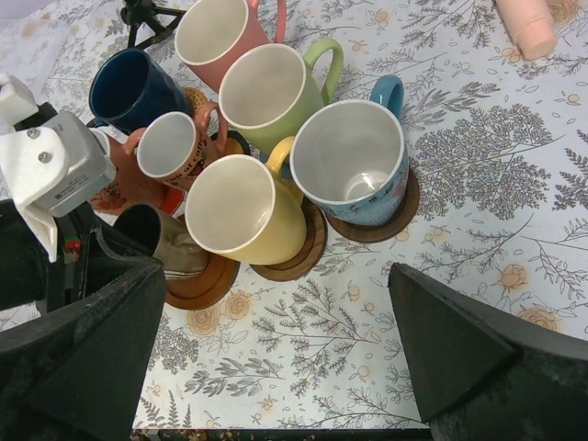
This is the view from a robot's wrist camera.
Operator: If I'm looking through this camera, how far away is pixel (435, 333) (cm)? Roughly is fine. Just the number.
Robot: 11
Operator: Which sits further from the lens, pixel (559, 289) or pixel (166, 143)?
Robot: pixel (166, 143)
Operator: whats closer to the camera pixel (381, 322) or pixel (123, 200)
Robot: pixel (381, 322)
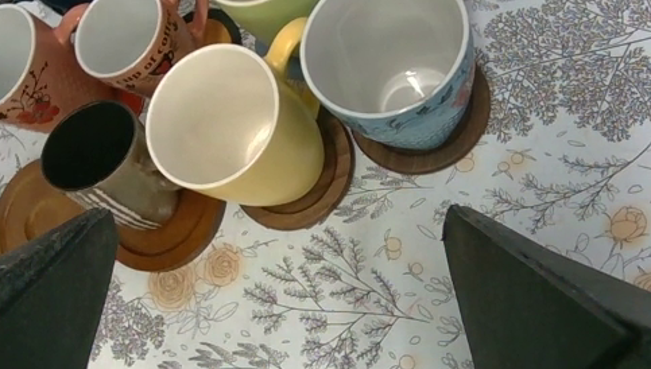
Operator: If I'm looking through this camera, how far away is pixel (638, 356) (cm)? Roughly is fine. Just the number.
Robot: 7
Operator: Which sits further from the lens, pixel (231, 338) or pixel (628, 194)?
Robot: pixel (231, 338)
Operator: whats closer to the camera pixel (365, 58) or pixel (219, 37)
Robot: pixel (365, 58)
